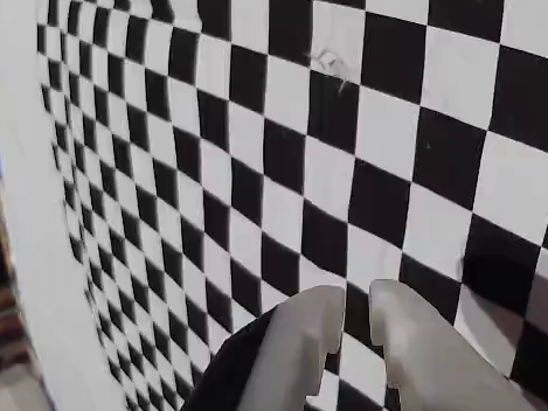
How far does point (480, 267) lie from the point of view of this shot? Roughly is fine. Answer: Point (480, 267) appears at a camera distance of 6 in.
Please identify which of point (101, 257) and point (291, 172) is nearest the camera. Answer: Between point (101, 257) and point (291, 172), the one that comes first in depth is point (291, 172).
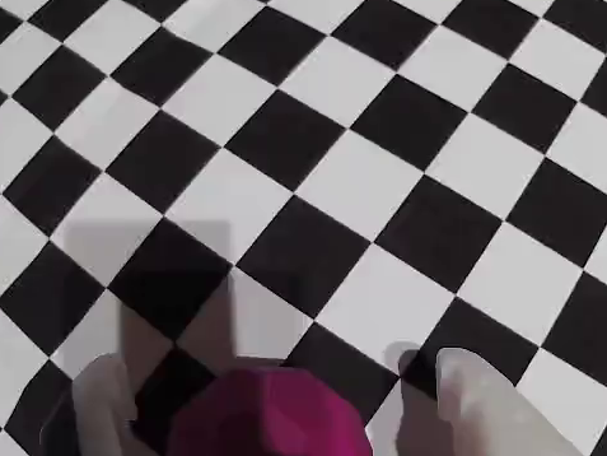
How far does point (426, 252) lie from the point of view of this shot? Roughly is fine. Answer: Point (426, 252) appears at a camera distance of 6 in.
Please identify which of point (384, 45) and point (13, 400) is nearest the camera. Answer: Between point (384, 45) and point (13, 400), the one that comes first in depth is point (13, 400).
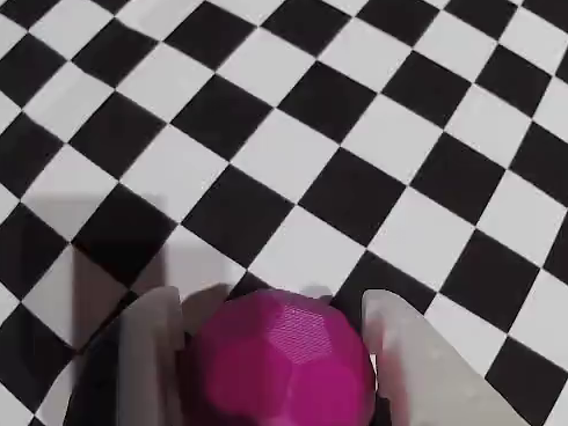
How far does point (408, 152) lie from the point of view of this shot? Roughly is fine. Answer: Point (408, 152) appears at a camera distance of 6 in.
Please identify which of point (482, 0) and point (81, 324) is nearest the camera. Answer: Between point (482, 0) and point (81, 324), the one that comes first in depth is point (81, 324).
